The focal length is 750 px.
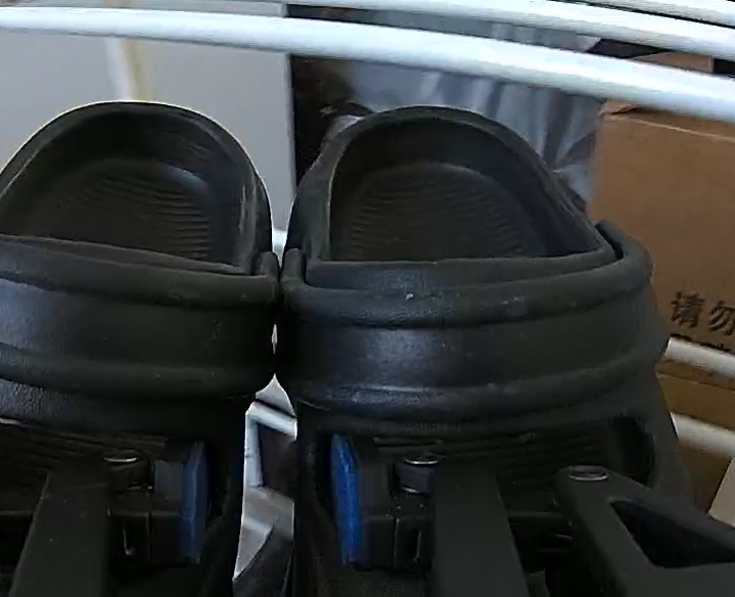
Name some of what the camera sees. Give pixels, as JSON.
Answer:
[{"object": "white tubular shoe rack", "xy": [384, 8]}]

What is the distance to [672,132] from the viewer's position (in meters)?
0.532

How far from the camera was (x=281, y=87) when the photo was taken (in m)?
0.724

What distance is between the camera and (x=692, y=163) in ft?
1.751

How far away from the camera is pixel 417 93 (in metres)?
0.790

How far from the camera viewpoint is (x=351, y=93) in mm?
828

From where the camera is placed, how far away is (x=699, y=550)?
80 millimetres

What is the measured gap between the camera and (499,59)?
0.158 m

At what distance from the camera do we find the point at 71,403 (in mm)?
96
